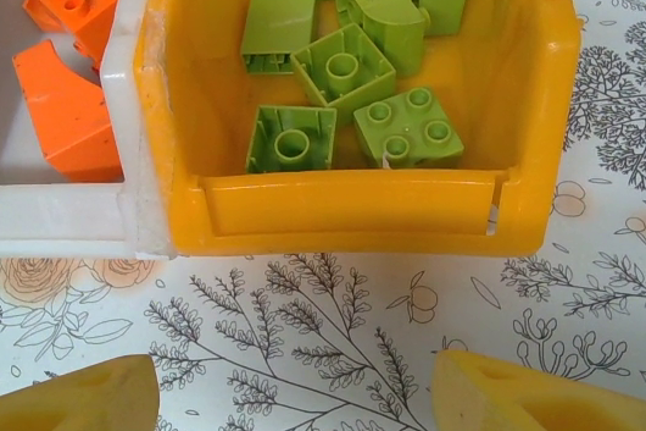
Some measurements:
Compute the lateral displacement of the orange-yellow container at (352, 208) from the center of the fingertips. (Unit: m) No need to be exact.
right 0.02

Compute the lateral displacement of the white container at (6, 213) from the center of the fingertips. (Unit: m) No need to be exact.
left 0.10

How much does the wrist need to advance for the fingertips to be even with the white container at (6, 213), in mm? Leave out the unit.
81

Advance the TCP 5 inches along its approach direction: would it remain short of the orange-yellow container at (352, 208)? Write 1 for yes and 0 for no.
0

